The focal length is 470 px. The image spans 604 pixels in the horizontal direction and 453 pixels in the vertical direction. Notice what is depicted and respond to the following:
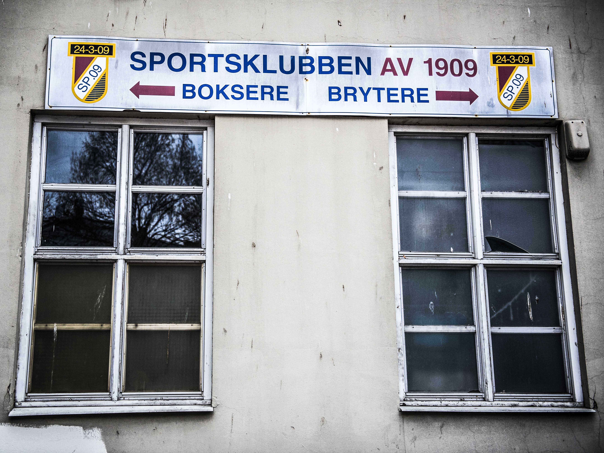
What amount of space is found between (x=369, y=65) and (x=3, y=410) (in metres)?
3.54

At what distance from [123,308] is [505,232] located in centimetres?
287

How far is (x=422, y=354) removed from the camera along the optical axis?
3390 mm

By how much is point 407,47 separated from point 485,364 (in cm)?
245

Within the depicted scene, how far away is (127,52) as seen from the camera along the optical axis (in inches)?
139

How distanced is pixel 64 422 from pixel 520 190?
12.0 ft

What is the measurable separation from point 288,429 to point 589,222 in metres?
2.66

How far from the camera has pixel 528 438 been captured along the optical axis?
324cm

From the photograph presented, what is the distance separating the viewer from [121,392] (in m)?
3.22

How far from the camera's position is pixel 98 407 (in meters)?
3.13

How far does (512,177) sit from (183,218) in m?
2.55

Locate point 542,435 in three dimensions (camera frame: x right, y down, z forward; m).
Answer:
(1.66, 1.44, 3.25)

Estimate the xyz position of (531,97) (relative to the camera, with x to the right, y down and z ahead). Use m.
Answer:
(1.79, -1.01, 3.66)

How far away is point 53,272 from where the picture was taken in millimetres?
3345

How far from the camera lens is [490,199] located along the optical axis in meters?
3.62

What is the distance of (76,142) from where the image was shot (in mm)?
3542

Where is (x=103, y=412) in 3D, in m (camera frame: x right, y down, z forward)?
(-1.30, 1.22, 3.09)

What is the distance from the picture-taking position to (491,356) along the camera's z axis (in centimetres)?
338
